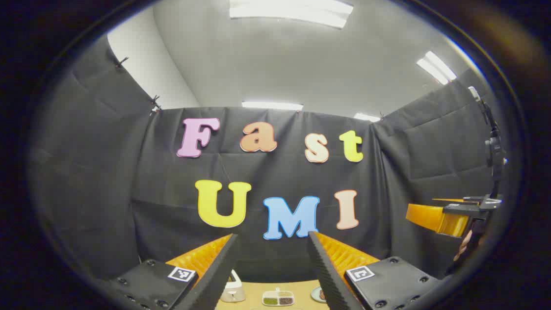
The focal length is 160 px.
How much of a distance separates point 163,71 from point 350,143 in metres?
2.831

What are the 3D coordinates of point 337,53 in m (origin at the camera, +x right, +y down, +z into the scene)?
(0.943, -1.783, 1.779)

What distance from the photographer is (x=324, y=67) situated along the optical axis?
2.145m

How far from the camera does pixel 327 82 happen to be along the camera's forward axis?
98.22 inches

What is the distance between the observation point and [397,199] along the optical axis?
2.297 feet

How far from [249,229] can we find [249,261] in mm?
268

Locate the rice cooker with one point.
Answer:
(232, 288)

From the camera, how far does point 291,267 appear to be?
802 mm

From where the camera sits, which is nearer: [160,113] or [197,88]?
[160,113]

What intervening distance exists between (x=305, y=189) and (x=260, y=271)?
0.728 metres

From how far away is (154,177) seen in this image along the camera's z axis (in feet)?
2.908

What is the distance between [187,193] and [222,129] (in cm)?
58.3

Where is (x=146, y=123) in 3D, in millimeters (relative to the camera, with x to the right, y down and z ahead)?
(-1160, -343, 1030)

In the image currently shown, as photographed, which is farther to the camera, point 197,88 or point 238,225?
point 197,88

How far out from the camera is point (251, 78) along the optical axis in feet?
8.500

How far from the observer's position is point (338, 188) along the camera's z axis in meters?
0.895

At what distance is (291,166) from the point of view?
3.282 ft

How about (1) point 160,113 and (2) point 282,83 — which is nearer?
(1) point 160,113
